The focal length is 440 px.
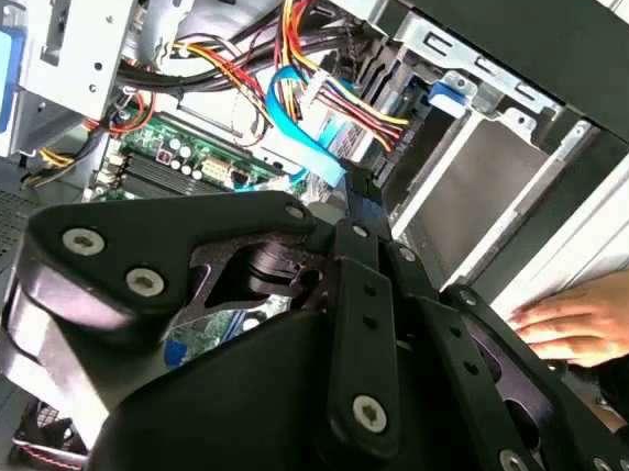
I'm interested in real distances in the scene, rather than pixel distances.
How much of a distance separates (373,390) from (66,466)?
0.36 meters

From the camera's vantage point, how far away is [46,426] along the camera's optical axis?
13.77 inches

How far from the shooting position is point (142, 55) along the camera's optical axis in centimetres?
27.6

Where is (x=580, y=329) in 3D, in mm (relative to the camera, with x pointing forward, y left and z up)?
(415, -260, -93)

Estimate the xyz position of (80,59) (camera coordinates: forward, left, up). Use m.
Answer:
(0.181, 0.097, 0.073)

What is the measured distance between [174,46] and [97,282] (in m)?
0.25

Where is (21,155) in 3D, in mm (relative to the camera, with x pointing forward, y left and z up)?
(361, 241, 66)

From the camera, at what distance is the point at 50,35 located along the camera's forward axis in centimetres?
17.6

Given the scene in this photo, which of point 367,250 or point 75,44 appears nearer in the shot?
point 367,250

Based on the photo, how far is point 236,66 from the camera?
267 millimetres

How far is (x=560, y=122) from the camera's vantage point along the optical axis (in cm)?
19.1

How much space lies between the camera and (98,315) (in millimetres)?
67

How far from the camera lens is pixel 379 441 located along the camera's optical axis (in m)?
0.06

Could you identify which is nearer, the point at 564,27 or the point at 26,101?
the point at 564,27

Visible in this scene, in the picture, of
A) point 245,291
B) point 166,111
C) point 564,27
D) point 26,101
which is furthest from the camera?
point 166,111

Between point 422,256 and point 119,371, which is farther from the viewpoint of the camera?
point 422,256

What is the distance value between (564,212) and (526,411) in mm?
141

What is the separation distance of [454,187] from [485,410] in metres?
0.27

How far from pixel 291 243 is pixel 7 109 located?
0.16 m

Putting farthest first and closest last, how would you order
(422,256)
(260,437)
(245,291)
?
(422,256) → (245,291) → (260,437)

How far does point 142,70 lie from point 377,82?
0.15 m

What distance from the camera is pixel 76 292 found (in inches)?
2.59

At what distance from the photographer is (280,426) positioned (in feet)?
0.21
